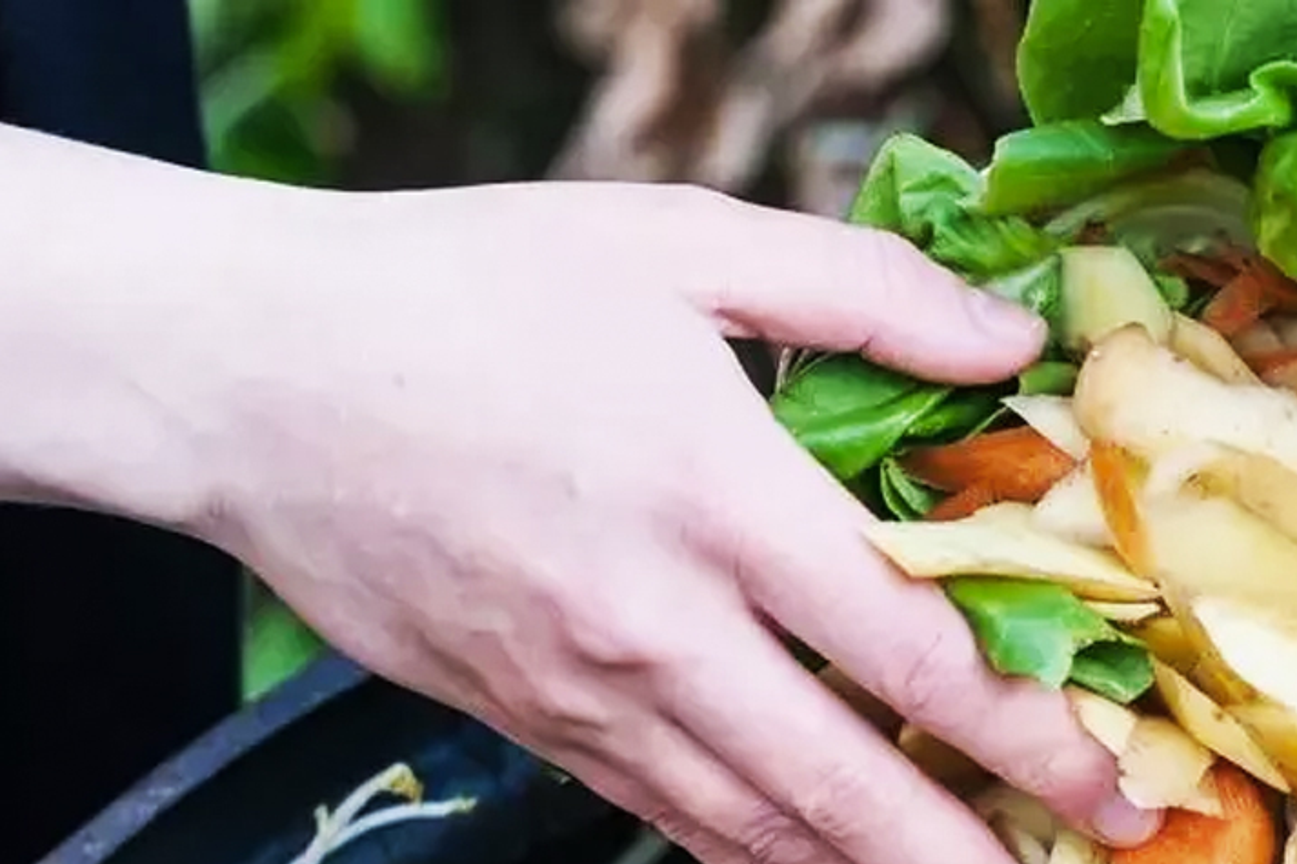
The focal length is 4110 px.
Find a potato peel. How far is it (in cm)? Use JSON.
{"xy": [1005, 553], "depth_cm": 71.4}
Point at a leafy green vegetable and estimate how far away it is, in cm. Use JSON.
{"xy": [1050, 637], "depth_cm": 71.0}
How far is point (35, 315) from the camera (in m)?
0.724
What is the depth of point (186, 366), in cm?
73.0
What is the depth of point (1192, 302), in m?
0.758
